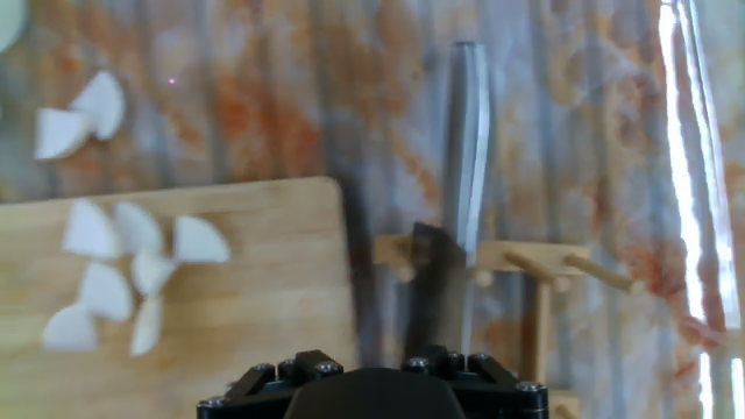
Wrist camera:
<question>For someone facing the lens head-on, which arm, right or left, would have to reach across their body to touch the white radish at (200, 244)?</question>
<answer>left</answer>
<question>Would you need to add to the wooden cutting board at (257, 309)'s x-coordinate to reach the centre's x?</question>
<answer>yes</answer>
